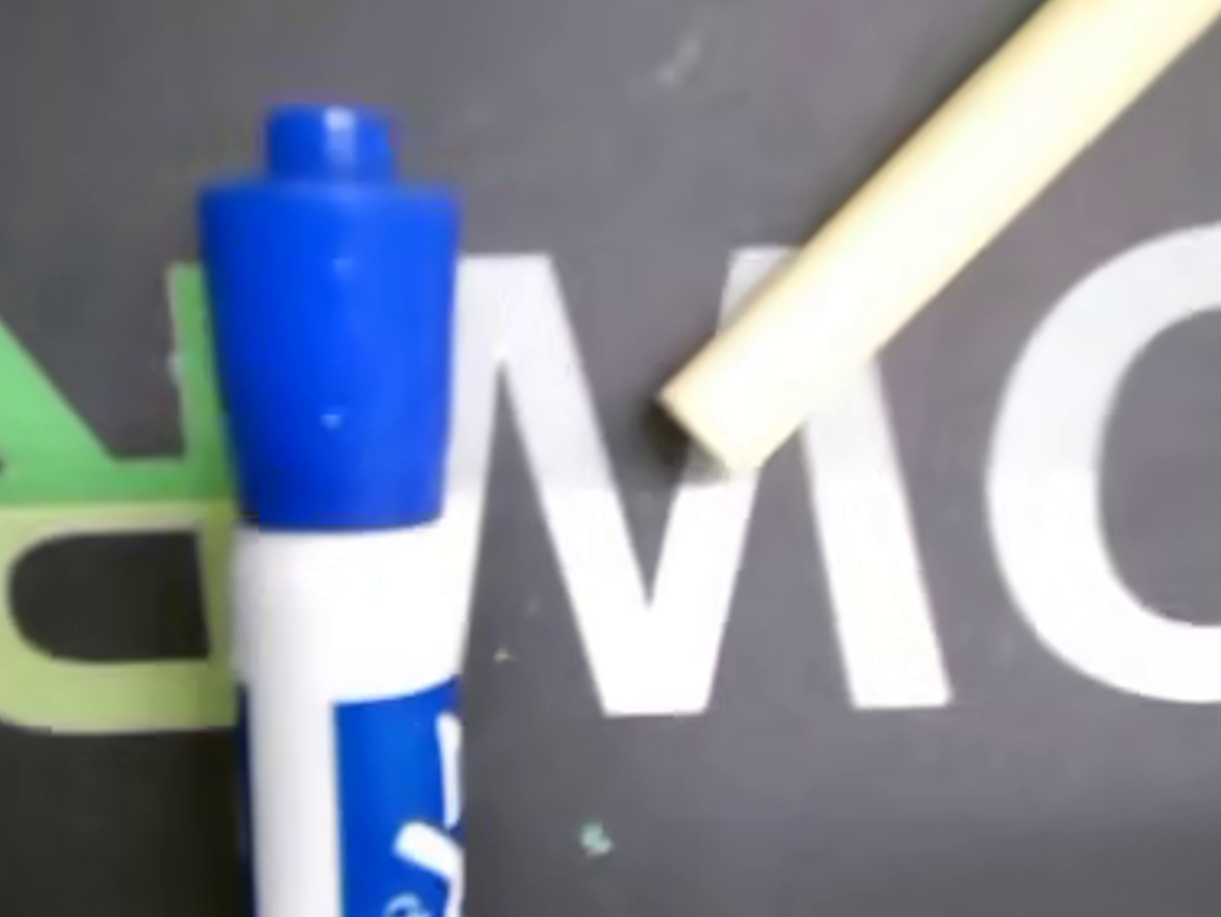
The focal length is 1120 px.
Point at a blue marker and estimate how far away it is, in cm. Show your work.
Location: (354, 763)
Opposite edges: (243, 728), (457, 726)
Span in pixels = sqrt((457 - 243)**2 + (728 - 726)**2) = 214 px
Real span ~ 1.5 cm
Distance from the camera = focal length * real span / span in pixels = 1120 * 1.5 / 214 = 7.9 cm
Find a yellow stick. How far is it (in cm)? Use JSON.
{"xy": [1028, 102], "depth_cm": 8.0}
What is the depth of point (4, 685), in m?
0.097
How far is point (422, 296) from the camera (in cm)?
7.5
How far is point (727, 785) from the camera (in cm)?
9.9
